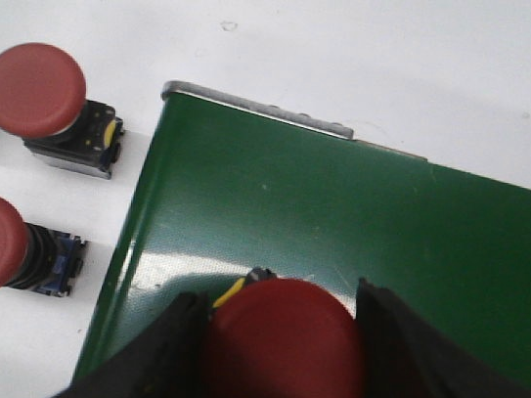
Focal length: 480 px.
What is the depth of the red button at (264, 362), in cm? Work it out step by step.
Real size ≈ 3.8 cm
Endpoints: (203, 345), (362, 389)
Size in pixels = √((362 - 203)² + (389 - 345)²) = 165 px
Distance from the camera = focal length × real size / size in pixels = 480 × 3.8 / 165 = 11.1 cm
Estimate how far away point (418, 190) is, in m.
0.195
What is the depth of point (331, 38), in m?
0.284
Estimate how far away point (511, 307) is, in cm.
19.0
